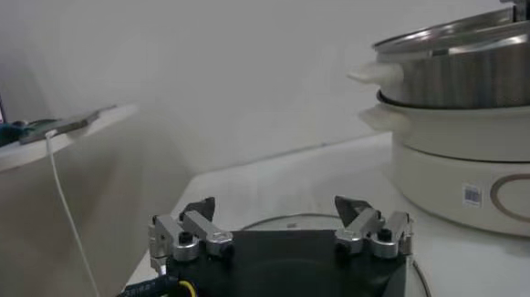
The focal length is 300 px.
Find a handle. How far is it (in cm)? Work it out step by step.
Pixel: (383, 119)
Opposite edges: (380, 130), (389, 109)
Size in the image = √((389 − 380)² + (130 − 109)²) = 23 px
Real size ≈ 2.8 cm
Depth = focal length × real size / size in the image = 300 × 2.8 / 23 = 36.5 cm
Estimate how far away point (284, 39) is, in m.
0.669
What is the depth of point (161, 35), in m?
0.683
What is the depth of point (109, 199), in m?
0.802
